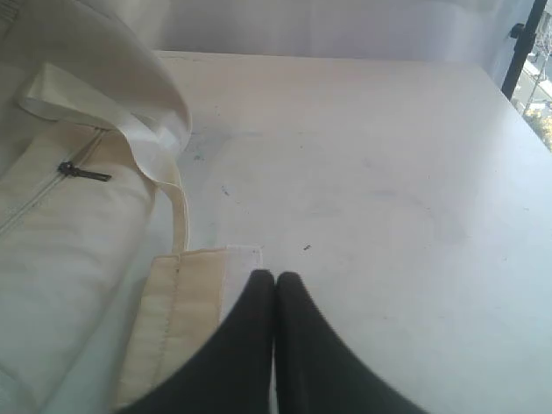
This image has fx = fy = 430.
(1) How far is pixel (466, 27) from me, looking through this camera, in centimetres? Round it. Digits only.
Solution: 73
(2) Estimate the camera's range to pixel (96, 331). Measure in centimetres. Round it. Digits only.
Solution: 28
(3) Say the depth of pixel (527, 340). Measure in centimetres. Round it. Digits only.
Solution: 29
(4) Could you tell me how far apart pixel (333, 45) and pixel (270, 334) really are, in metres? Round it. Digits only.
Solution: 0.72
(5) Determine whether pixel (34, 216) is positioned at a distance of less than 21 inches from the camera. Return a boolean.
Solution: True
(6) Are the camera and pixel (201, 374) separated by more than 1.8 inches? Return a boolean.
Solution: True
